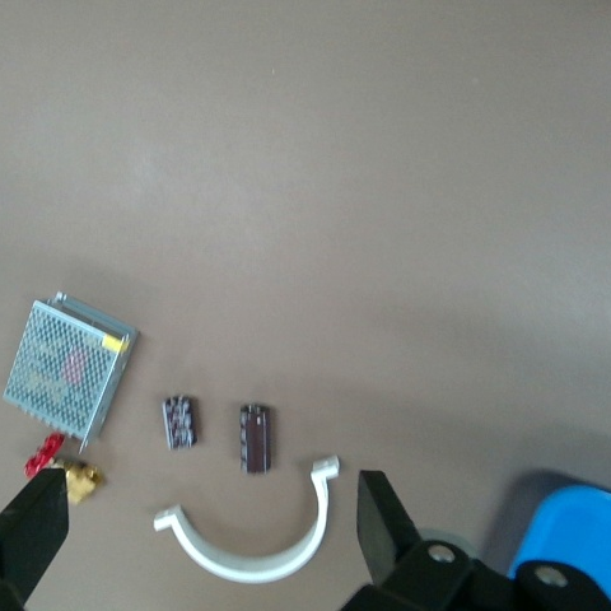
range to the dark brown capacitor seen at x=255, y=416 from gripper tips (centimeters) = 31.0
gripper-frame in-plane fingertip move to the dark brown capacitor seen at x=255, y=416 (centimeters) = 2.1 to the right; 6.6 down
